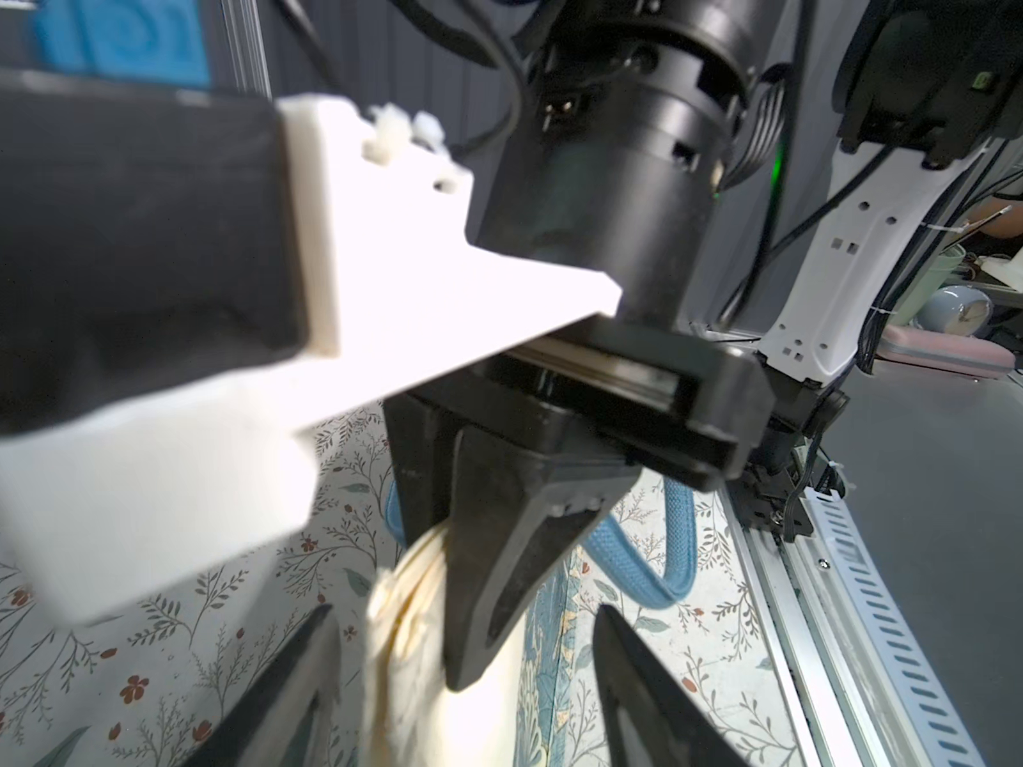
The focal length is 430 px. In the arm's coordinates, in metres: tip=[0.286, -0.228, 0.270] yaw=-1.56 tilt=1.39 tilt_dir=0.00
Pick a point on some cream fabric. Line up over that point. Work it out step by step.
Cream fabric: at (415, 664)
Going straight down, the gripper lands at: (462, 630)
Gap right in the image ≈ -0.010 m
Gap up in the image ≈ -0.005 m
Image right, in the arm's axes = (cos(yaw), sin(yaw)) = (cos(-1.56), sin(-1.56)) = (0.011, -1.000)
Image up, in the arm's axes = (-sin(yaw), cos(yaw)) = (1.000, 0.011)
Move = gap right * image right + gap up * image up = -0.010 * (0.011, -1.000) + (-0.005) * (1.000, 0.011) = (-0.005, 0.010) m
New position = tip + move = (0.286, -0.228) + (-0.005, 0.010) = (0.281, -0.218) m
Distance to move = sqrt((-0.005)^2 + 0.010^2) = 0.011 m
Lined up already (within 0.02 m)? 0.011 < 0.02, so yes
